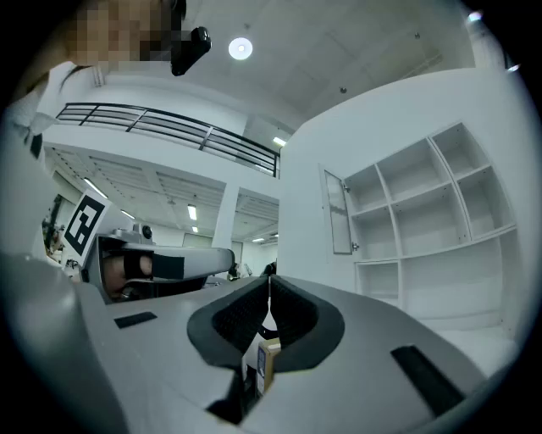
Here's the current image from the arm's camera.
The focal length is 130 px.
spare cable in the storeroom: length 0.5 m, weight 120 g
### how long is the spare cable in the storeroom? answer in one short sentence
the spare cable is 0.5 m long.

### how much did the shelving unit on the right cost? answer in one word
unknown

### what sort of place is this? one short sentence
it's a bright indoor space with white walls, a high ceiling and an upper level.

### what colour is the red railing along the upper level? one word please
black

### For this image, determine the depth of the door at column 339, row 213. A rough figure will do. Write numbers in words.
Seventy-five centimetres

